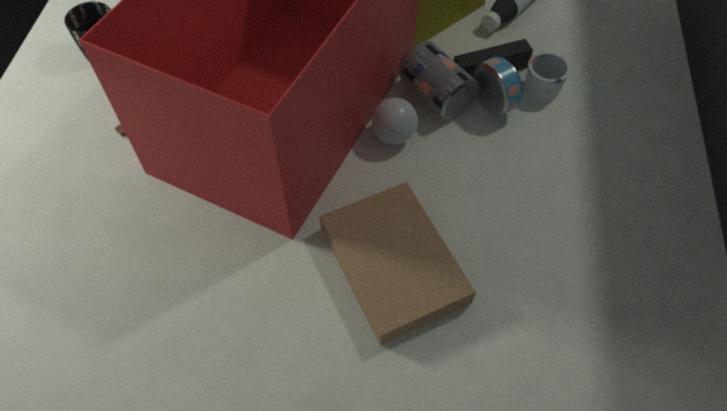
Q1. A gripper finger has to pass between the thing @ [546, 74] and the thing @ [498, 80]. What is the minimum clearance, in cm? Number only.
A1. 3.9

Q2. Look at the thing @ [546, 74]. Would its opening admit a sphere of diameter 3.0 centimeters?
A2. yep

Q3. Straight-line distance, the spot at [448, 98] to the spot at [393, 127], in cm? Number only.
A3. 9.6

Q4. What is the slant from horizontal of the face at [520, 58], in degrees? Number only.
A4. 90

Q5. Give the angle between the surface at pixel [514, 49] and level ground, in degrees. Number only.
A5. 1

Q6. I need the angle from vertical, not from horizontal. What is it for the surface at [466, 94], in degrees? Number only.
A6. 0

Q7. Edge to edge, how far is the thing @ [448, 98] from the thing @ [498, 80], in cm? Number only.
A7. 0.7

